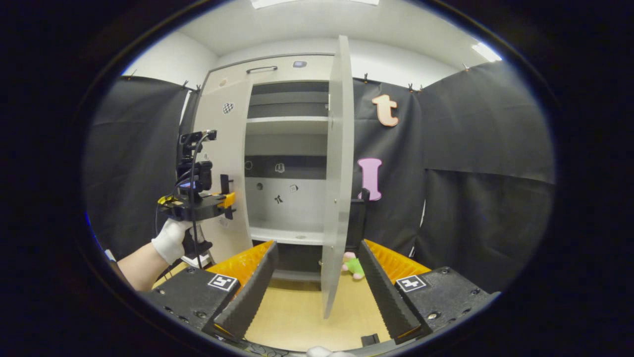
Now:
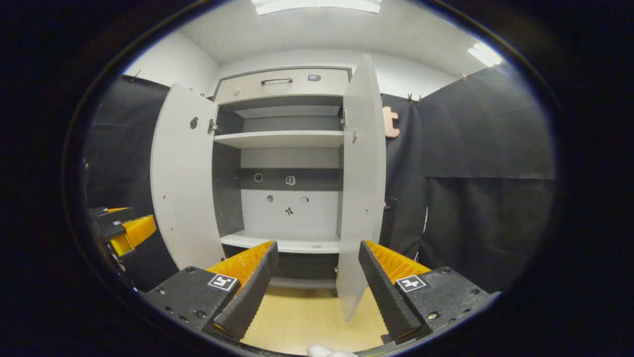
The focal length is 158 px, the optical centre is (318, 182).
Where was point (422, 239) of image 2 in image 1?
[418, 233]
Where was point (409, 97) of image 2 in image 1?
[409, 86]
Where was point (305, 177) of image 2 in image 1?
[295, 164]
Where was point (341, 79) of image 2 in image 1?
[326, 65]
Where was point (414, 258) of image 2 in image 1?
[409, 253]
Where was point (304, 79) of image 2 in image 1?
[290, 65]
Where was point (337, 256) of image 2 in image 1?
[320, 248]
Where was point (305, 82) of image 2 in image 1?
[291, 68]
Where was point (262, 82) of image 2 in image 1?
[248, 71]
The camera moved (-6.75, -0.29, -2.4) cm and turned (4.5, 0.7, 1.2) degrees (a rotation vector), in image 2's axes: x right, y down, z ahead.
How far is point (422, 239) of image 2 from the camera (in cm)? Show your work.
Match in image 1: (418, 233)
Lens distortion: too large to triangulate
Estimated depth: about 117.0 cm
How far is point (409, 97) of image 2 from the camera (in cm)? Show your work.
Match in image 1: (409, 86)
Lens distortion: too large to triangulate
Estimated depth: about 114.7 cm
